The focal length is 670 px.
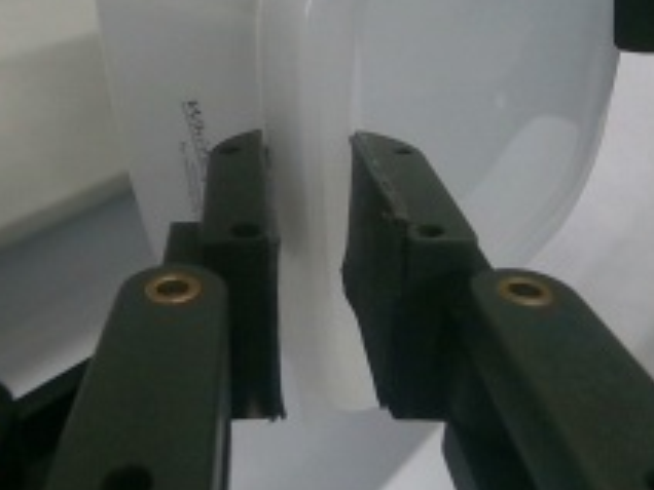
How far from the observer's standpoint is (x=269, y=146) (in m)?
0.113

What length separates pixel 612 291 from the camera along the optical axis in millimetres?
284

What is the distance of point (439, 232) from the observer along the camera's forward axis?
86mm

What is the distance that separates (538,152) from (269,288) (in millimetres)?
132

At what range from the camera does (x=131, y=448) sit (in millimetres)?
54

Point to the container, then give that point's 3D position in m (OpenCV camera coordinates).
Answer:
(414, 38), at (0.019, -0.044, 0.144)

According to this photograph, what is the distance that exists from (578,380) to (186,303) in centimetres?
3.9

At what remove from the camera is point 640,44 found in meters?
0.174

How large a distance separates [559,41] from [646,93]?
0.246 m

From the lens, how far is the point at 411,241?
83mm

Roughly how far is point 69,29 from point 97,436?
0.236 m

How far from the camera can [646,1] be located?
168mm

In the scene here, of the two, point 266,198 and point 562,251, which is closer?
point 266,198

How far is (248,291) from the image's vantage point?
8.2 cm

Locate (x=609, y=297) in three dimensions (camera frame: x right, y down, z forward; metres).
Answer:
(0.112, 0.021, 0.281)

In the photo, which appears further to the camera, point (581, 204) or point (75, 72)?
point (581, 204)

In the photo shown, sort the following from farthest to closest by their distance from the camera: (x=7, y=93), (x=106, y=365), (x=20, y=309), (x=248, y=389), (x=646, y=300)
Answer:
1. (x=646, y=300)
2. (x=7, y=93)
3. (x=20, y=309)
4. (x=248, y=389)
5. (x=106, y=365)

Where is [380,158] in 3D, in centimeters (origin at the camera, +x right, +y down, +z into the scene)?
(0.8, -1.3, 10.3)
